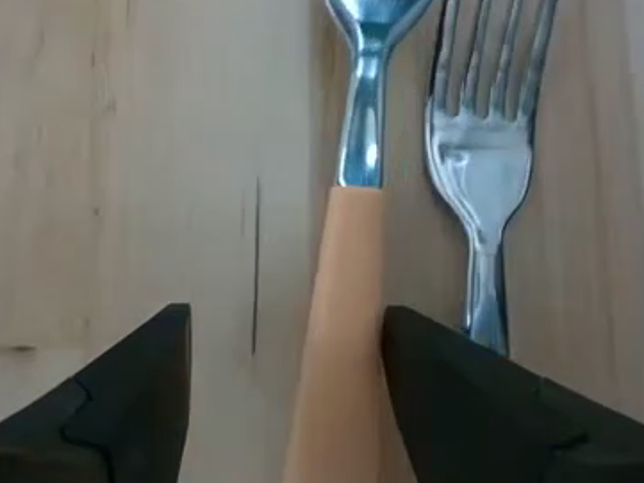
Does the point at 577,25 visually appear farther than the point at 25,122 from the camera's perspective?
Yes

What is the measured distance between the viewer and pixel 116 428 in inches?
2.33

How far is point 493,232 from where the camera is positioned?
127 millimetres

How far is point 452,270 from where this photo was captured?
0.127 m

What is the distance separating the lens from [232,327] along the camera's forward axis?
4.63 inches

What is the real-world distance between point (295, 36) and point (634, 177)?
8.0 centimetres

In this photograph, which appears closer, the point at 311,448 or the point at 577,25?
the point at 311,448

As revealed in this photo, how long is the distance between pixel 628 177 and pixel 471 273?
42mm

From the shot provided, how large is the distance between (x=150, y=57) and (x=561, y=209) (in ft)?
0.307

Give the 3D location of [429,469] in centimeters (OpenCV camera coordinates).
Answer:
(1.6, 3.4, 9.0)

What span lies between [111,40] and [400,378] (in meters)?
0.089

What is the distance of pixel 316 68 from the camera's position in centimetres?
12.4

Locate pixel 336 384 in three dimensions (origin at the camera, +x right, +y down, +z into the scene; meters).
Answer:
(0.002, 0.027, 0.112)

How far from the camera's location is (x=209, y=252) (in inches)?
4.64

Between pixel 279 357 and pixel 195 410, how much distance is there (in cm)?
2.0

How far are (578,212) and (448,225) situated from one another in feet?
0.094

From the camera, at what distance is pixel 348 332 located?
113 millimetres

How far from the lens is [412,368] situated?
0.307 feet

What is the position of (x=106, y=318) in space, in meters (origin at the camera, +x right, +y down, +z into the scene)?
(-0.044, 0.016, 0.113)

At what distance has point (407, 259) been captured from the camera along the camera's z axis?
125 mm
